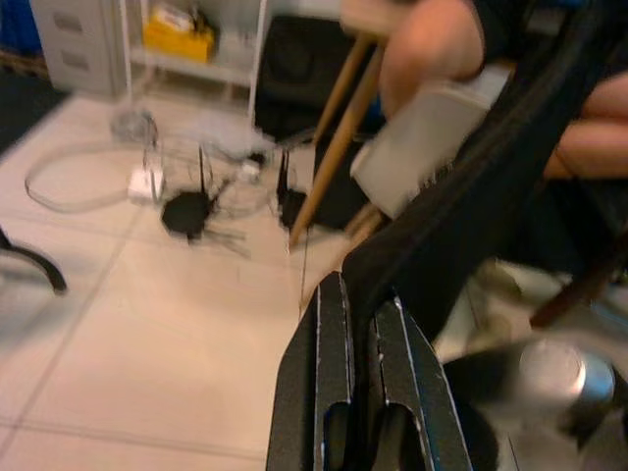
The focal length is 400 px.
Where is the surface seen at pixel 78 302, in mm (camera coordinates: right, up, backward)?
(-590, -173, -975)

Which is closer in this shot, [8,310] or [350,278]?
[350,278]

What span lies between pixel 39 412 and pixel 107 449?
160 mm

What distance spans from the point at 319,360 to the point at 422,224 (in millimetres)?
45

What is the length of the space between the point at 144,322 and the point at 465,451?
3.435ft

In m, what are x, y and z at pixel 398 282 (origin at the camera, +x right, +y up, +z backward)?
(0.019, -0.011, -0.092)

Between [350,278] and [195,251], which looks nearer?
[350,278]

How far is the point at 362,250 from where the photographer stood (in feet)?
0.349

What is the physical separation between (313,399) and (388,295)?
2.9 centimetres

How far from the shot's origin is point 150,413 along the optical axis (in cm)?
85.5

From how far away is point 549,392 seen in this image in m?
0.350

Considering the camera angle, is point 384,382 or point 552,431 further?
point 552,431

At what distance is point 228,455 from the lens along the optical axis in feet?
2.744

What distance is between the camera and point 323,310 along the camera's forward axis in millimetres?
84

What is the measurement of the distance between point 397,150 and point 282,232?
2.032 feet

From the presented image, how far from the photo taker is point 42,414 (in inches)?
31.73

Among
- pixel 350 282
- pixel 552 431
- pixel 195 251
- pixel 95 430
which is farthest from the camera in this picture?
pixel 195 251

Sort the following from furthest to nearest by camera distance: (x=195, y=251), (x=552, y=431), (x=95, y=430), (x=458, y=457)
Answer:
(x=195, y=251)
(x=95, y=430)
(x=552, y=431)
(x=458, y=457)

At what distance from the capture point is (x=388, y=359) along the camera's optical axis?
7.3 centimetres

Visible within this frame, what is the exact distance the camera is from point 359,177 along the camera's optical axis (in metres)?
0.931

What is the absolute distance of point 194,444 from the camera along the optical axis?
2.742 feet

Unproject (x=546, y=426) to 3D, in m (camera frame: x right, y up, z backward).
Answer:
(0.213, -0.181, -0.369)
